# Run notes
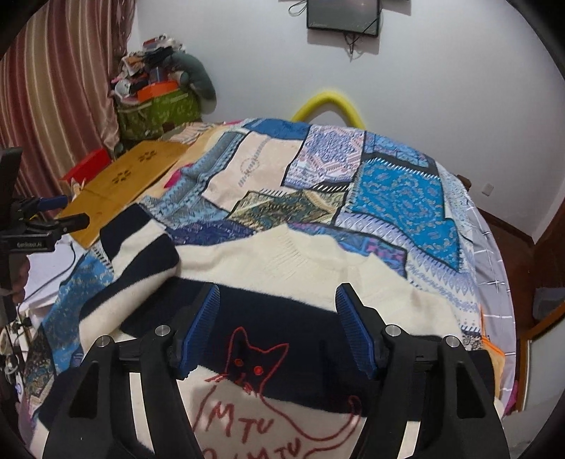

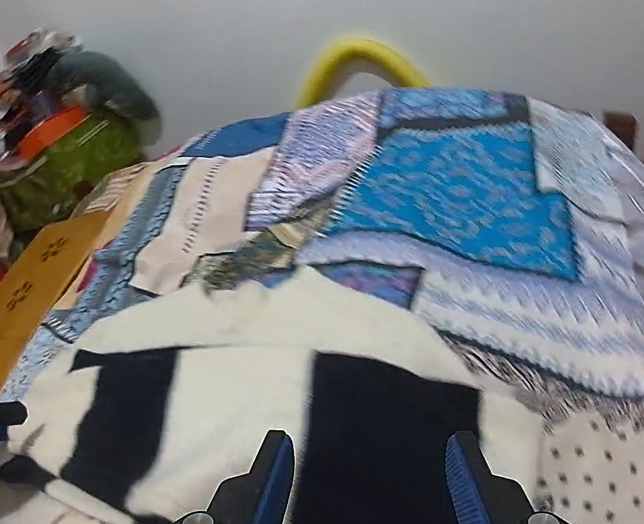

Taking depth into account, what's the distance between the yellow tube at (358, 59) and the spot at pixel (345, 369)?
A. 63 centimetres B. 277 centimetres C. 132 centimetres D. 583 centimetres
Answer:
C.
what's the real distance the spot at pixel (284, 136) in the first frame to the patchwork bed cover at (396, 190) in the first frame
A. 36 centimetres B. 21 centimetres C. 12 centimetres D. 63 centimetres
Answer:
A.
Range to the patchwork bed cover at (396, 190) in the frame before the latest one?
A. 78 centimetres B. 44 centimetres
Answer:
B.
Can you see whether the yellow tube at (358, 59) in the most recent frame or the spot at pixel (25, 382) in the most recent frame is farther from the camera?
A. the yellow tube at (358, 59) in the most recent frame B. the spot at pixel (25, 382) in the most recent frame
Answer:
A.
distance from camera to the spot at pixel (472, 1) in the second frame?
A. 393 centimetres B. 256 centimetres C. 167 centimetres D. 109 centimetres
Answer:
D.
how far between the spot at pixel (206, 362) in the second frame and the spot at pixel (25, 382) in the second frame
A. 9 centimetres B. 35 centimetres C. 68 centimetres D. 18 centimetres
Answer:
B.
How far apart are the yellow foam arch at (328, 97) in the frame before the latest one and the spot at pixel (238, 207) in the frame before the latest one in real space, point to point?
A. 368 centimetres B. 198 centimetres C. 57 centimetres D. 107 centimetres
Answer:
D.
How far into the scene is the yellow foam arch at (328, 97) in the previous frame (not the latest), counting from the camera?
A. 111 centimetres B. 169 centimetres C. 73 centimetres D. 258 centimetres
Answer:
A.
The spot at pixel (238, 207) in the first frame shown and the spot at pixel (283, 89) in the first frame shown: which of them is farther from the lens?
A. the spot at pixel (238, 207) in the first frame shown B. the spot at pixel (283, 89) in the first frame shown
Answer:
B.
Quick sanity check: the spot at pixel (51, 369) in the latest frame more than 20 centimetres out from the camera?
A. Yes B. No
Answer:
A.
